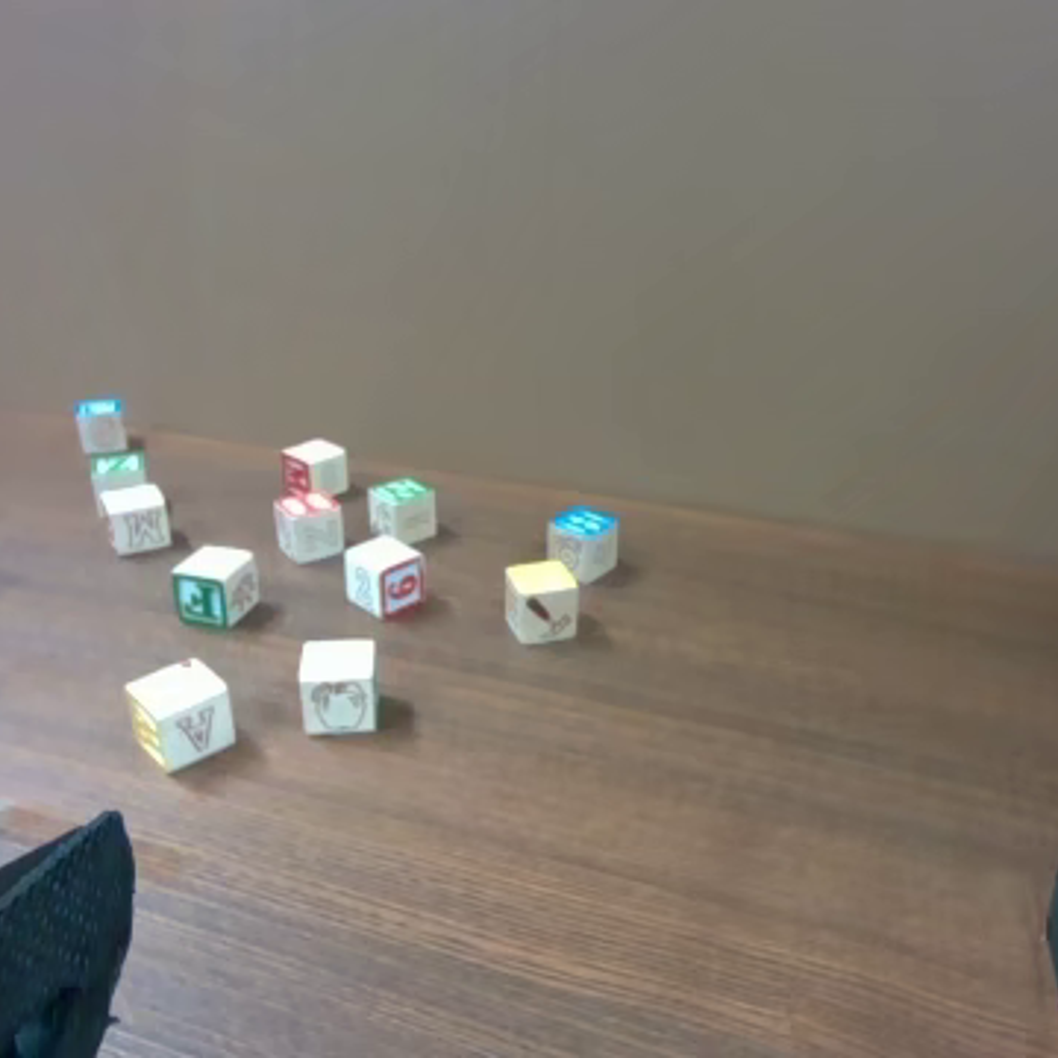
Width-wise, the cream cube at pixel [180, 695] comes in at 4.0 cm.
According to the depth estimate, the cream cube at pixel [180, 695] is 38.3 cm from the camera.
